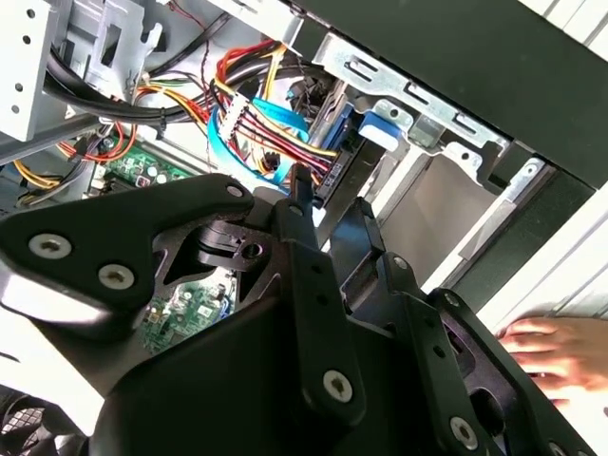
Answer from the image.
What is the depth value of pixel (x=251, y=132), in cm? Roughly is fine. 16 centimeters
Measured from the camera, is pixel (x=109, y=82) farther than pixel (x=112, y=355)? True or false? true
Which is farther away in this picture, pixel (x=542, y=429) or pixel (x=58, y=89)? pixel (x=58, y=89)
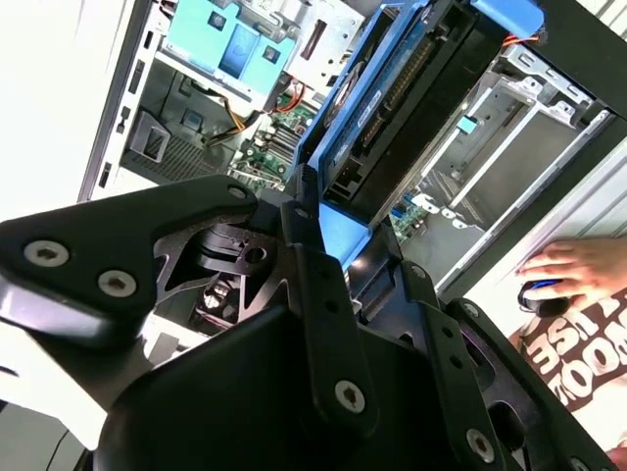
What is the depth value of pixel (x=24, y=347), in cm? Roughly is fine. 6 centimeters
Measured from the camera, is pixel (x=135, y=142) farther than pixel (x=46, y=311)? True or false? true
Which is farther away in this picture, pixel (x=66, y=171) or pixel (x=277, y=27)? pixel (x=66, y=171)
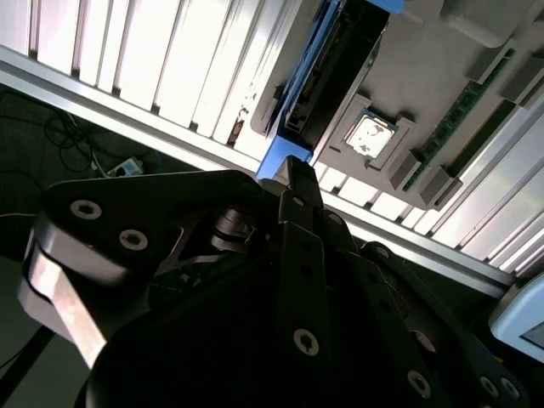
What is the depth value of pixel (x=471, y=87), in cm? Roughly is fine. 28 centimeters
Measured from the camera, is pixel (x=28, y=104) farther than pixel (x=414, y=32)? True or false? true
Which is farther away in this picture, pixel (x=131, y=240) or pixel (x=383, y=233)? pixel (x=383, y=233)
